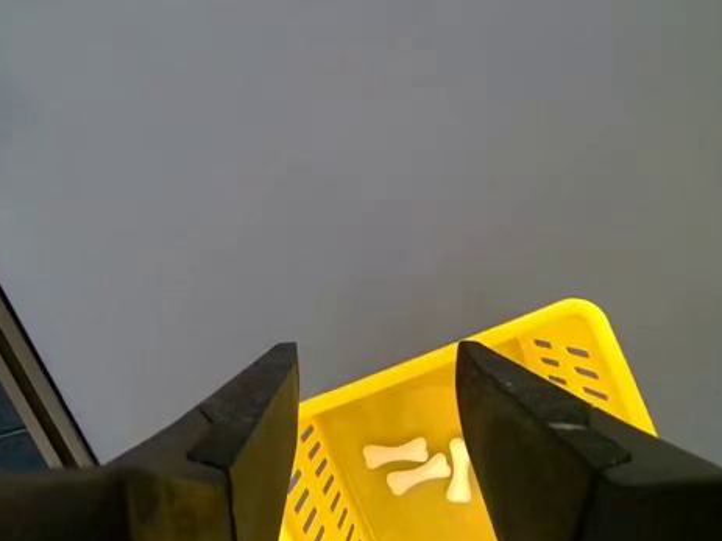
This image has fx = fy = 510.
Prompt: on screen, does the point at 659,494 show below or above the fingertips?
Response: Below

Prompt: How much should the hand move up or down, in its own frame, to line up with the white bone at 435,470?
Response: Down by 85 mm

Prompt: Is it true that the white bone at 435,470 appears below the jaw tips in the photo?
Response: Yep

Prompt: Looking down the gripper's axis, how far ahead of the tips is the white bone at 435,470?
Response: 65 mm

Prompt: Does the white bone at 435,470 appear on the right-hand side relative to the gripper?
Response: Yep

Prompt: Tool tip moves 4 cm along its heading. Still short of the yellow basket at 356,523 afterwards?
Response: Yep

